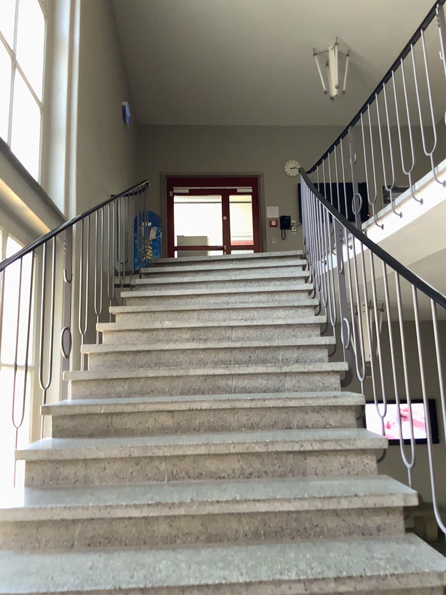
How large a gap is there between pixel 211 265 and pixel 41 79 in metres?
2.15

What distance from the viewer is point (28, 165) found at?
3.45m

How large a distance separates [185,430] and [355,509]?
931 millimetres

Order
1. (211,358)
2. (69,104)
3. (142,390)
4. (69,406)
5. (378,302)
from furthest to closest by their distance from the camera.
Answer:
(69,104), (211,358), (142,390), (69,406), (378,302)

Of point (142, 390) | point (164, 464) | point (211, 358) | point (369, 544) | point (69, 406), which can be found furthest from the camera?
point (211, 358)

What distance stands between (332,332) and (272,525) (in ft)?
5.57

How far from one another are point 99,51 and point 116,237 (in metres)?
1.87

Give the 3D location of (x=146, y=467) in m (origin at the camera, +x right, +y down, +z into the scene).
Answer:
(-0.32, 0.75, 2.10)

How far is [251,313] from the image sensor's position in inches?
146

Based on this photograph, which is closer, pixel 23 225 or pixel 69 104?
pixel 23 225

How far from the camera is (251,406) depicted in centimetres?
250

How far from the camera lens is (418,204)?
3.31 meters

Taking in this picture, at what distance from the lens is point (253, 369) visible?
286 cm

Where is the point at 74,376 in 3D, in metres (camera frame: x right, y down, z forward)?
(-0.85, 0.49, 2.83)

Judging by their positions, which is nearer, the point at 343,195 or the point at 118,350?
the point at 118,350

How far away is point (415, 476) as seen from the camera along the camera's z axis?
188 cm

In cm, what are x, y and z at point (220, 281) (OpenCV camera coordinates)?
(-1, -9, 437)

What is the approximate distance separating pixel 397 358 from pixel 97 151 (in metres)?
3.76

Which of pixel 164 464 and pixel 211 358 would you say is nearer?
pixel 164 464

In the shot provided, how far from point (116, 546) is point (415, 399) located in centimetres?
124

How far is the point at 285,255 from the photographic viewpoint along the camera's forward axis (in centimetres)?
499

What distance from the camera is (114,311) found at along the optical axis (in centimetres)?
381

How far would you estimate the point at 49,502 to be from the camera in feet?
6.20
